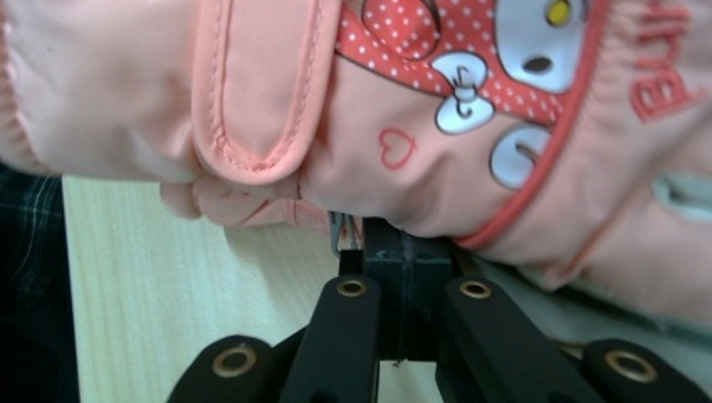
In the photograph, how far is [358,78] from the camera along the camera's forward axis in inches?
2.68

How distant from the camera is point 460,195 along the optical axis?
2.95 inches

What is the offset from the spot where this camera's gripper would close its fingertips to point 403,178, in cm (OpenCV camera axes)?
(0.1, -1.1, -3.9)

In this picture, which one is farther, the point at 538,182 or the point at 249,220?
the point at 249,220

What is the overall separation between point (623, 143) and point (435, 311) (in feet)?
0.161

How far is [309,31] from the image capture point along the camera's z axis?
0.065 m

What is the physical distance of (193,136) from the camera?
0.071m

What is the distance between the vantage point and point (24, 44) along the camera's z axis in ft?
0.226

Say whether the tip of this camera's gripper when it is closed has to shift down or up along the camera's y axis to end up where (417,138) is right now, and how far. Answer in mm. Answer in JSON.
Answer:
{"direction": "up", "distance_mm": 19}

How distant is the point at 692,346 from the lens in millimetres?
90

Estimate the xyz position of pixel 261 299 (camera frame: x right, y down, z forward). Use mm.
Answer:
(-34, 36, 132)

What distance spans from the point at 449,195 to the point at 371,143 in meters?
0.019

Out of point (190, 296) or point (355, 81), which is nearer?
point (355, 81)

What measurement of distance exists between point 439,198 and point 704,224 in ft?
0.174

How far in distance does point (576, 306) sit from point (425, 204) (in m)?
0.055

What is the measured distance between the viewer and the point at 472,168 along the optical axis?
7.3 centimetres

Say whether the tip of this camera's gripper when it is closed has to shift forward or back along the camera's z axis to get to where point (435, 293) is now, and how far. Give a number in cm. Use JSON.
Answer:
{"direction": "back", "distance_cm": 3.5}

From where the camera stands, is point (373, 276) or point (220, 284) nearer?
point (373, 276)

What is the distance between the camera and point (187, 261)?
0.469ft

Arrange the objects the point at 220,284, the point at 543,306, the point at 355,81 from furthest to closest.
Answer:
the point at 220,284 → the point at 543,306 → the point at 355,81

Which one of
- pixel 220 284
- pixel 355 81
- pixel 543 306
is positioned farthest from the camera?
pixel 220 284

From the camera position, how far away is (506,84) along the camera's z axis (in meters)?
0.069

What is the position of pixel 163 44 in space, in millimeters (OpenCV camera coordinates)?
(-36, -29, 68)

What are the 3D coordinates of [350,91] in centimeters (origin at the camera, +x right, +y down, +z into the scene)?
(-0.1, -2.1, 6.9)

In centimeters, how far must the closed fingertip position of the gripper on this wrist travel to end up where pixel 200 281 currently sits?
7.6

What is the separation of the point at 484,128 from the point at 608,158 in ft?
0.080

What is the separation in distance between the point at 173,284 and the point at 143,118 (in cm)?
8.8
